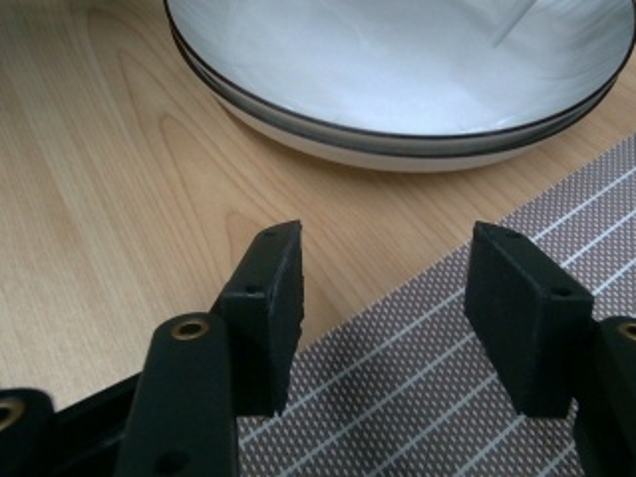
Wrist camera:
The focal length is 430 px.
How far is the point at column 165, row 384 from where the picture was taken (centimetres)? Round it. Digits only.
6
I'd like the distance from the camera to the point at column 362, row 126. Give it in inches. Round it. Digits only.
6
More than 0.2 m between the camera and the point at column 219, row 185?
nope
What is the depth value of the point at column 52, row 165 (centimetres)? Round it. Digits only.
17
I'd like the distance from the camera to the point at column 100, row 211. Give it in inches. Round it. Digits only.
6
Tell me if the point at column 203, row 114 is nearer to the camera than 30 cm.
yep
